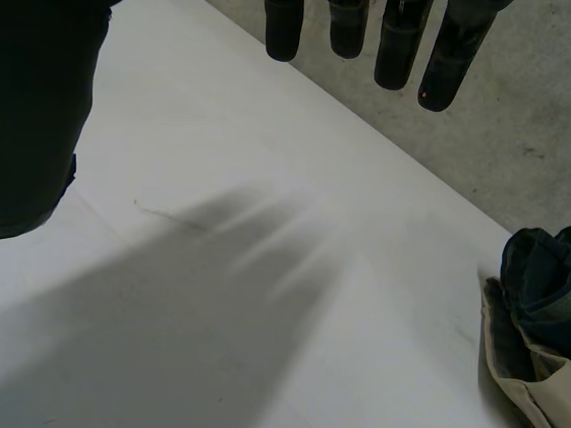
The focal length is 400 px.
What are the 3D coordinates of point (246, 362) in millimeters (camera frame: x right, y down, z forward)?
(-16, 62, 170)

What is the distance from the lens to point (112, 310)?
0.15 metres

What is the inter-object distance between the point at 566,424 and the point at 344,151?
0.32m

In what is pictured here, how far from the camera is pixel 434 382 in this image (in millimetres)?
229

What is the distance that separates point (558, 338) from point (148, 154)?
0.851ft

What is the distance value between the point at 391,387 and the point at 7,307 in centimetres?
17.5

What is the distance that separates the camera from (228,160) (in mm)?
294

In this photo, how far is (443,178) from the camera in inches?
25.03

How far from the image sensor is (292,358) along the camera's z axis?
186mm

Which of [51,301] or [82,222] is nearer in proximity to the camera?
[51,301]

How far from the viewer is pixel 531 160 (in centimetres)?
57.9

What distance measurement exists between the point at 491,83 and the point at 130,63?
492 millimetres

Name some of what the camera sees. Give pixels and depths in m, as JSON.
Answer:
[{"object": "dark garment", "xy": [552, 284], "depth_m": 0.284}]

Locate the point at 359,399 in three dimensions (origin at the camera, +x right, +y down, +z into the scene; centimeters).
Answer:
(3.4, 8.6, 19.0)

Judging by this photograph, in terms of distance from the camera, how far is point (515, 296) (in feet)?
0.98

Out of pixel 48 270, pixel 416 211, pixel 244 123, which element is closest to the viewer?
pixel 48 270

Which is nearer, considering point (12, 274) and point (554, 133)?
point (12, 274)

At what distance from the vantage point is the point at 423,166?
2.109ft
